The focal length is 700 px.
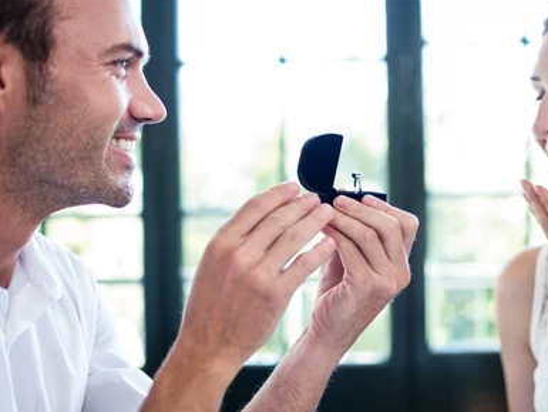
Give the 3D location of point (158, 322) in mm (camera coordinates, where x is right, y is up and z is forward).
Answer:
(-515, -523, 3179)

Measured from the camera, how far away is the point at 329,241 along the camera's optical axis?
1.19m

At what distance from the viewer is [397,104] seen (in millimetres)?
3057

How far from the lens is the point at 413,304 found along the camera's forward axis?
307 centimetres

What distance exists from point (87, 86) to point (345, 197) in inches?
19.6

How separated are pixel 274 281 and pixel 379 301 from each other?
332mm

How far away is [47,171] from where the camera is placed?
1235 millimetres

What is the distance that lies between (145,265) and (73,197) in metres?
1.93

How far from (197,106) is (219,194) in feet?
1.35

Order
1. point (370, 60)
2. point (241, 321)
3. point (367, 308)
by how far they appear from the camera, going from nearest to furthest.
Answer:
1. point (241, 321)
2. point (367, 308)
3. point (370, 60)

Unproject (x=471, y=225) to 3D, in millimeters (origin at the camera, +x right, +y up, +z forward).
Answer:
(893, -90, 3113)

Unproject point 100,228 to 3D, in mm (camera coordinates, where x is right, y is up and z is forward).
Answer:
(-806, -106, 3308)

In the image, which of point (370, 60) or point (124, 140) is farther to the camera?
point (370, 60)

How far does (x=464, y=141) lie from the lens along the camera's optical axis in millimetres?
3088

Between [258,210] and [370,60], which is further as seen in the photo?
[370,60]

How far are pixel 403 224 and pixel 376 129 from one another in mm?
1899

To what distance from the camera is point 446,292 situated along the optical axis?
123 inches

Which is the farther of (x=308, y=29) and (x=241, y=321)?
(x=308, y=29)

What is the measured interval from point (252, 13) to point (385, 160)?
2.96ft

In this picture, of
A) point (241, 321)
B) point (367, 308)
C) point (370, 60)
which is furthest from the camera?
point (370, 60)

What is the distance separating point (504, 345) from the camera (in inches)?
74.1

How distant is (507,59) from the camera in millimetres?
3083

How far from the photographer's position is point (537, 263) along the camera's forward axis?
6.21 ft
